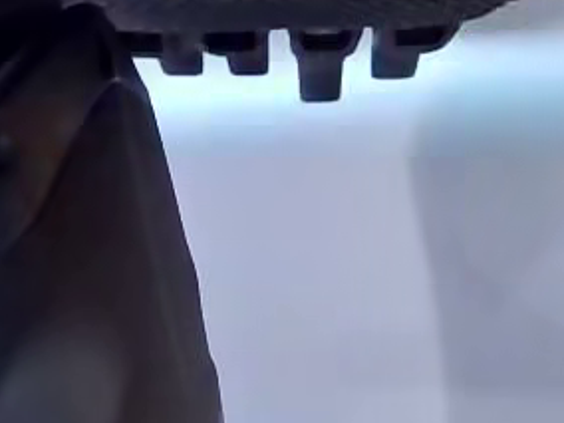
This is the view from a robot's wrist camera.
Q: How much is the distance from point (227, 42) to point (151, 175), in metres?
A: 0.05
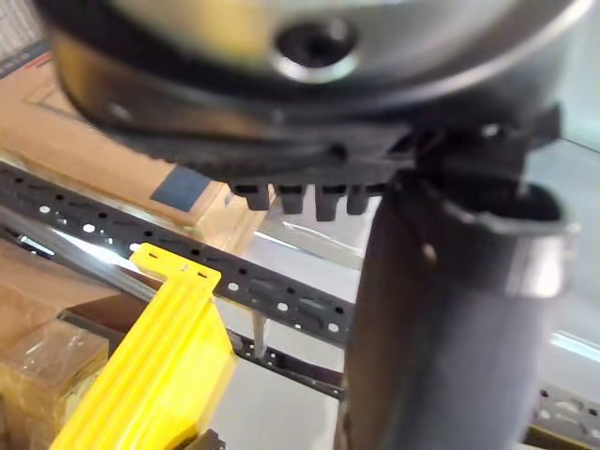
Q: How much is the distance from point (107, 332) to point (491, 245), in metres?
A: 0.51
